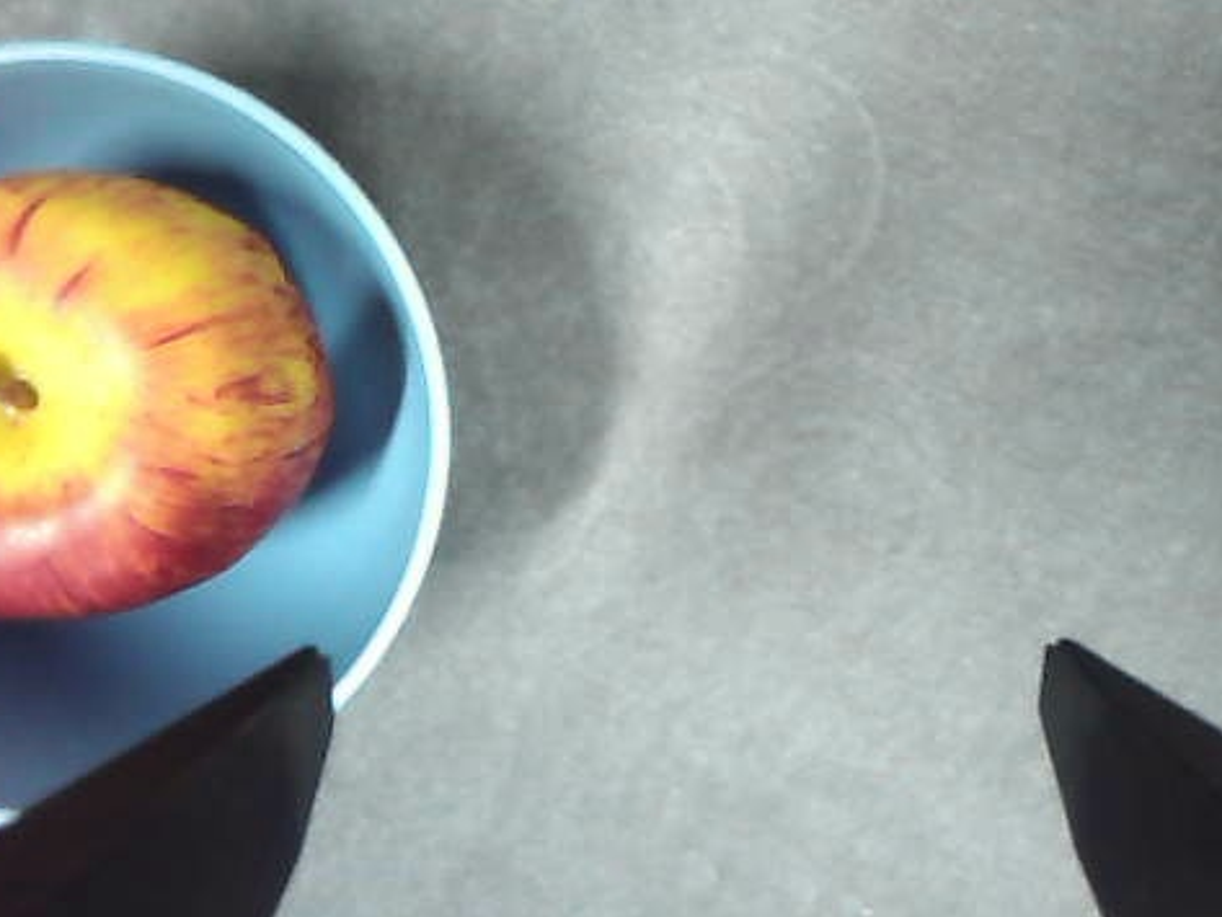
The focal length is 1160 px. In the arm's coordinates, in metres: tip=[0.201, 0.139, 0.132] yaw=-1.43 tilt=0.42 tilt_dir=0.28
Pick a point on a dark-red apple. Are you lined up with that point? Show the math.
Dark-red apple: at (73, 391)
Spot straight below the gripper: (720, 575)
Gap right in the picture ≈ -0.093 m
Gap up in the picture ≈ 0.032 m
Picture right, in the arm's axes = (cos(yaw), sin(yaw)) = (cos(-1.43), sin(-1.43)) = (0.140, -0.990)
Picture up, in the arm's axes = (-sin(yaw), cos(yaw)) = (0.990, 0.140)
Move = gap right * picture right + gap up * picture up = -0.093 * (0.140, -0.990) + 0.032 * (0.990, 0.140) = (0.019, 0.097) m
Goal = tip + move = (0.201, 0.139) + (0.019, 0.097) = (0.220, 0.236) m
Distance to move = sqrt(0.019^2 + 0.097^2) = 0.099 m
Lined up (within 0.02 m)? 0.099 >= 0.02, so no
